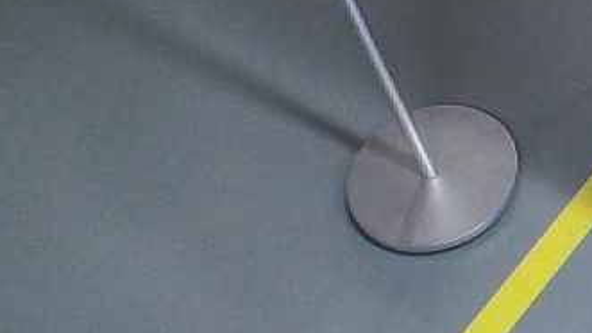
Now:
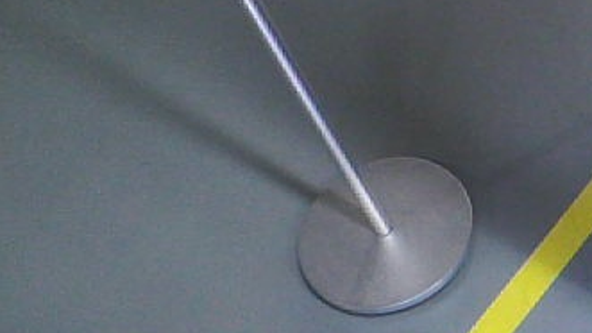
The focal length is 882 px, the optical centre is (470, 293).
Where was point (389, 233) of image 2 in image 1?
[435, 176]
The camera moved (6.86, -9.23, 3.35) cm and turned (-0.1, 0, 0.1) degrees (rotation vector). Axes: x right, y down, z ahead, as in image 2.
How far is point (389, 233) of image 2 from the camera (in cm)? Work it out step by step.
In image 1: (435, 176)
Lens distortion: small
With the camera's turn undone = (435, 176) rotated by (0.1, 0, -0.1) degrees = (435, 174)
Parallax in y = 174 − 233 = -59 px
Pixels from centre = 174 − 293 = -119 px
Depth = (focal length × move down − pixels from centre × move ahead) / parallax = (882 × (-9.23) − (-119) × 3.35) / (-59) = (-8140.86 − (-398.65)) / (-59) = -7742.21 / (-59) = 131.2 cm
